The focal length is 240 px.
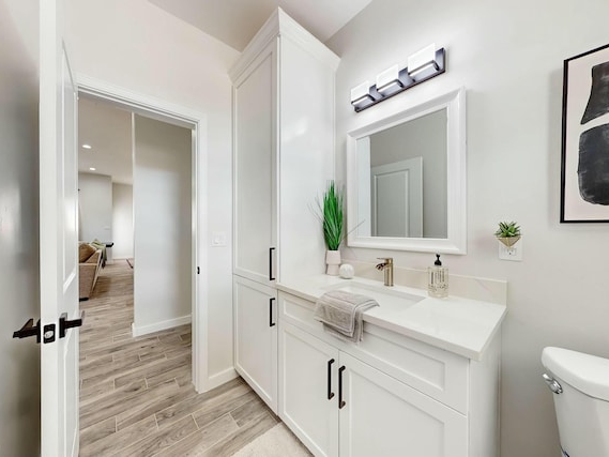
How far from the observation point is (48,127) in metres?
0.65

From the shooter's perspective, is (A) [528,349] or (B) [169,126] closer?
(A) [528,349]

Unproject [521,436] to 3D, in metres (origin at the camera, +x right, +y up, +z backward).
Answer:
(0.98, -0.94, -1.11)

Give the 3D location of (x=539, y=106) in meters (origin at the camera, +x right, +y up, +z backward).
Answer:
(1.01, 0.53, -1.06)

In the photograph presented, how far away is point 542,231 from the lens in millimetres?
1064

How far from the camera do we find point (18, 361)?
0.83 meters

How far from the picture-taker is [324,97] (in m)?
1.83

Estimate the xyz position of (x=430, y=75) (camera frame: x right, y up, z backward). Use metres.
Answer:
(0.70, 0.86, -1.36)

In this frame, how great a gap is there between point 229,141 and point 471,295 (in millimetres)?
1975

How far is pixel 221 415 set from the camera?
159 cm

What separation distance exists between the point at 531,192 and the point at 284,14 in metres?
1.68

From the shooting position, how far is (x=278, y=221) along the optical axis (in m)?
1.55

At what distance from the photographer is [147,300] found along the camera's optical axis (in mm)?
2758

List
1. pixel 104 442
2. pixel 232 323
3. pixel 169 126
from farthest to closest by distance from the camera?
pixel 169 126 > pixel 232 323 > pixel 104 442

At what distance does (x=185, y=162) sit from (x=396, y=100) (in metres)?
2.63

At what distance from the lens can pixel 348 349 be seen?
108 centimetres

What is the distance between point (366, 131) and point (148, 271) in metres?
2.87

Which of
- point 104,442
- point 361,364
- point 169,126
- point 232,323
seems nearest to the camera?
point 361,364

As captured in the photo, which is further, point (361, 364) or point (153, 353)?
point (153, 353)

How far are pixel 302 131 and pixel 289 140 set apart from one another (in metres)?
0.16

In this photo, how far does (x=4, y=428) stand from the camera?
28.4 inches

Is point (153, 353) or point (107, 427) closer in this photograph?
point (107, 427)

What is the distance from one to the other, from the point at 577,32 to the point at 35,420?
2792 mm
